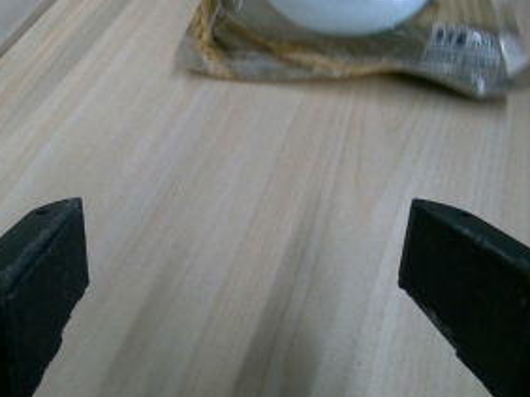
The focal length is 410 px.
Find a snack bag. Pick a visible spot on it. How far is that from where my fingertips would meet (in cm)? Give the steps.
Where the fingertips would meet: pixel (243, 223), depth ≈ 11.4 cm
Snack bag: pixel (286, 23), depth ≈ 17.0 cm
Ahead = object depth - fingertip depth = 17.0 - 11.4 = 5.6 cm
Right of the fingertips ≈ 2.3 cm
Down from the fingertips ≈ -7.9 cm
Total distance = √(ahead² + right² + down²) = √(5.6² + 2.3² + (-7.9)²) = 10.0 cm
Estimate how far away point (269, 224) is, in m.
0.15
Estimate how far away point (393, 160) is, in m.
0.16
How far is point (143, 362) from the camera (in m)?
0.12
